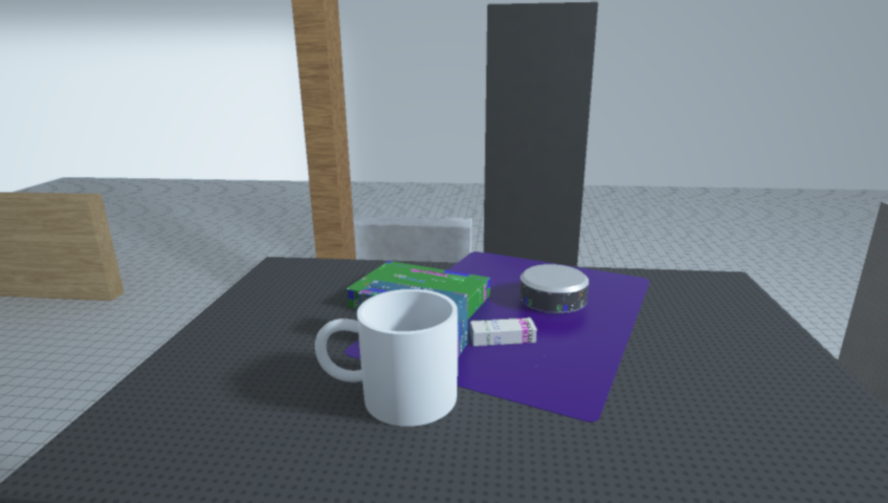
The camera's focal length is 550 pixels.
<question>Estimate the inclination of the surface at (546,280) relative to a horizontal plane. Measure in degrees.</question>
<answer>0</answer>
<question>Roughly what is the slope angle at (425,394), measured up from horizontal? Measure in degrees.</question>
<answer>89</answer>
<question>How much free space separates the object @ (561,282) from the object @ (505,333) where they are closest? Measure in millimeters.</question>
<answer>49</answer>
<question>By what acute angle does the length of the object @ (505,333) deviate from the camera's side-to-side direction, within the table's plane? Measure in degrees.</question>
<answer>6</answer>
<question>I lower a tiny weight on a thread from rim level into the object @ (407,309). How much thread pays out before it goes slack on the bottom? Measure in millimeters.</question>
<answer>82</answer>
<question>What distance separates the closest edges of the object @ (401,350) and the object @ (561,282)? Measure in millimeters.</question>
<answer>182</answer>
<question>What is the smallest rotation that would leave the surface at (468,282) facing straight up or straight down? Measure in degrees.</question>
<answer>0</answer>
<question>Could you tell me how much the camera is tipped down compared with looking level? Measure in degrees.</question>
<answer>20</answer>
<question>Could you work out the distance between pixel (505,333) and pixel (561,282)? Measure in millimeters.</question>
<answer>121</answer>
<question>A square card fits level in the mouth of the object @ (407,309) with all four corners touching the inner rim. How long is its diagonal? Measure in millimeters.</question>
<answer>80</answer>
